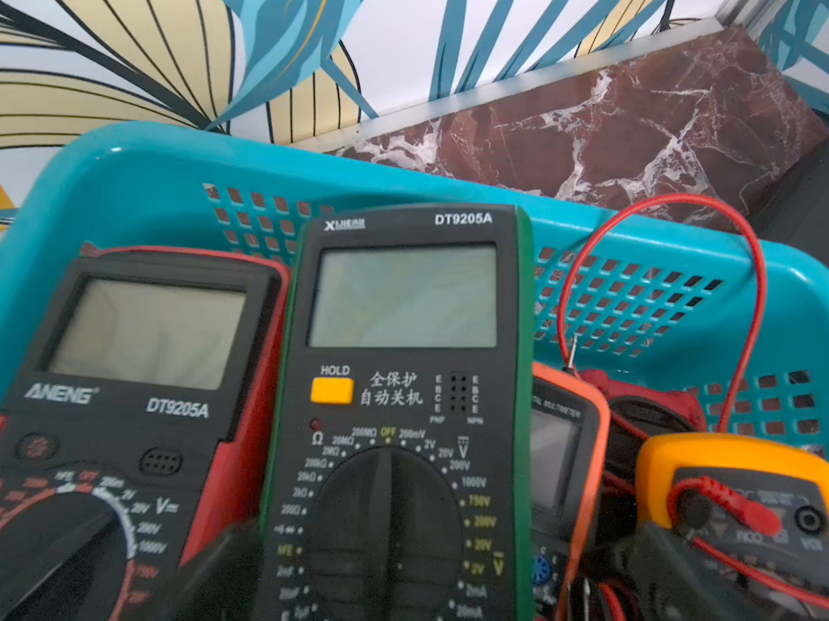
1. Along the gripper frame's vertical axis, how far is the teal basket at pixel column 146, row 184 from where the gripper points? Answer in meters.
It's 0.062 m up in the gripper's frame.
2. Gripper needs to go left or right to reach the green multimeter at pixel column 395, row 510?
That's left.
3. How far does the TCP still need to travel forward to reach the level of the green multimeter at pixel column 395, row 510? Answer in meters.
Something like 0.008 m.
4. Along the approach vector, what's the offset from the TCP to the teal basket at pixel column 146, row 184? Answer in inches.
4.6 in.
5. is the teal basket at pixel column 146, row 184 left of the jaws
yes
